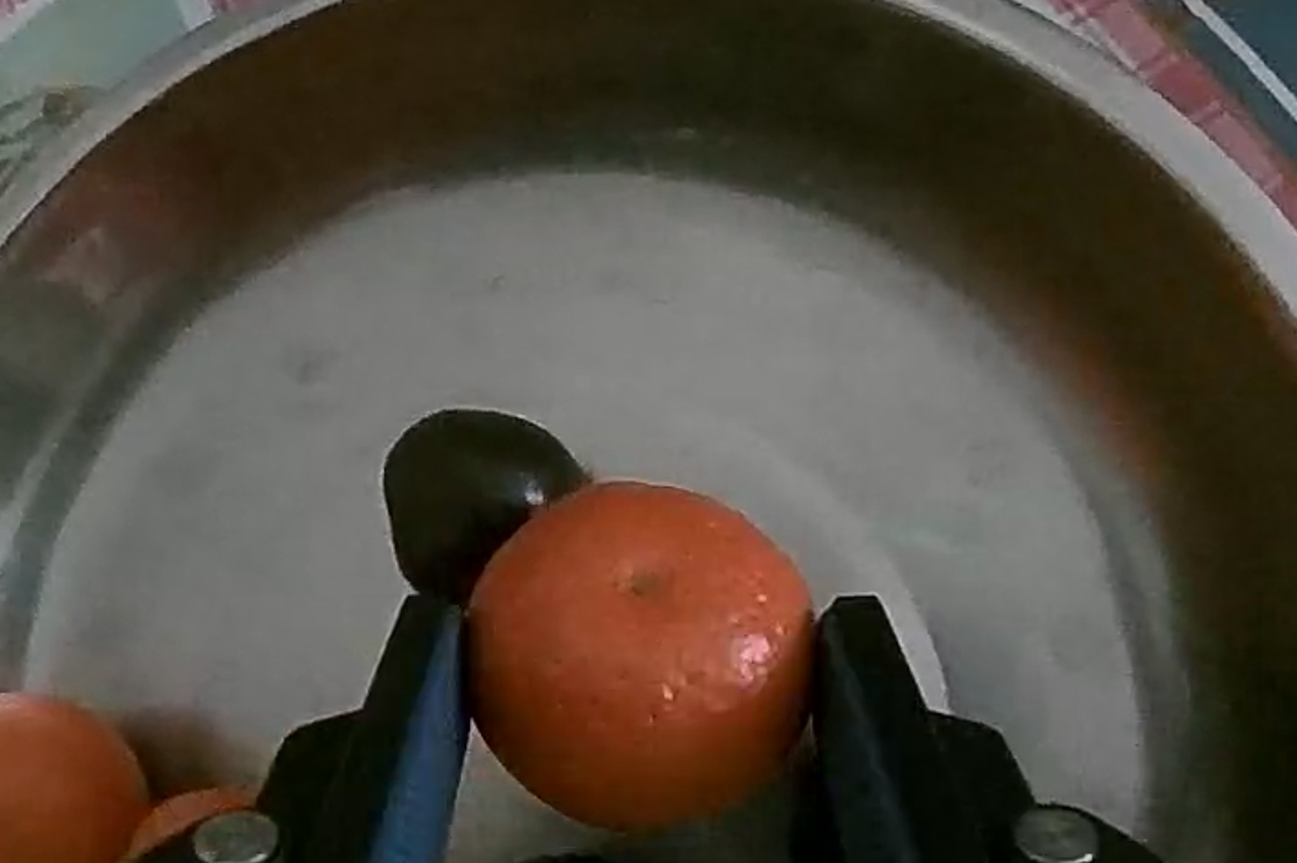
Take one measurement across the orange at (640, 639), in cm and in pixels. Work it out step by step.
Physical size ≈ 3.8 cm
Opposite edges: (640, 483), (640, 831)
Size in pixels = 831 − 483 = 348 px
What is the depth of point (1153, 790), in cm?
12.4
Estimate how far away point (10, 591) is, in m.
0.161
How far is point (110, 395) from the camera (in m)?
0.169
